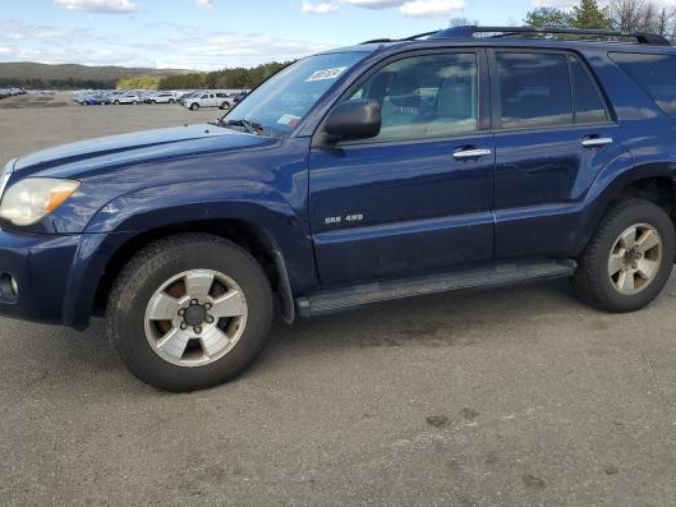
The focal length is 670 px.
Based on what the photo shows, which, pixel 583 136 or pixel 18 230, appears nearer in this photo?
pixel 18 230

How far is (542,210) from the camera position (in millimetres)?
4044

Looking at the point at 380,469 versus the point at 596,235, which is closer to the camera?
the point at 380,469

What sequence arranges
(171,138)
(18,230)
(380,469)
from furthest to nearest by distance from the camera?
(171,138), (18,230), (380,469)

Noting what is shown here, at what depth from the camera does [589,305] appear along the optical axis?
458cm

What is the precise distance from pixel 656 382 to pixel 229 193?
2.41 m

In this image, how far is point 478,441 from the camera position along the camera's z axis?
2927 millimetres

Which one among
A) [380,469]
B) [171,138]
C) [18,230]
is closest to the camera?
[380,469]

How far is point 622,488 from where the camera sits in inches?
101

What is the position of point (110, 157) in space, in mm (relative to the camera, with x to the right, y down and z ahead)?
(-1156, -488, 3413)

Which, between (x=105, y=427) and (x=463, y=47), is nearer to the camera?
(x=105, y=427)

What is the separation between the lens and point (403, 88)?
381 cm

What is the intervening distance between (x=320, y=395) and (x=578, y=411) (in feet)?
4.14

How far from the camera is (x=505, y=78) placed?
158 inches

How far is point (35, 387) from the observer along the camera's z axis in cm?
353

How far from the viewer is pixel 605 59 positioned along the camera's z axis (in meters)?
4.34

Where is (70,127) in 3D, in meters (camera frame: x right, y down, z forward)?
(-11.09, -5.26, 27.90)

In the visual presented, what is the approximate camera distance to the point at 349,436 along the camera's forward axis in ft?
9.85

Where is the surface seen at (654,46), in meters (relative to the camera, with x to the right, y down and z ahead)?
(2.22, -1.45, 4.61)

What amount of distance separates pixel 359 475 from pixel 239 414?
0.78 m

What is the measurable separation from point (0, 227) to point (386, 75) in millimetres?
2181

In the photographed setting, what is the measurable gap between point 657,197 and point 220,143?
304 cm

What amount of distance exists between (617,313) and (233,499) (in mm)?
3029
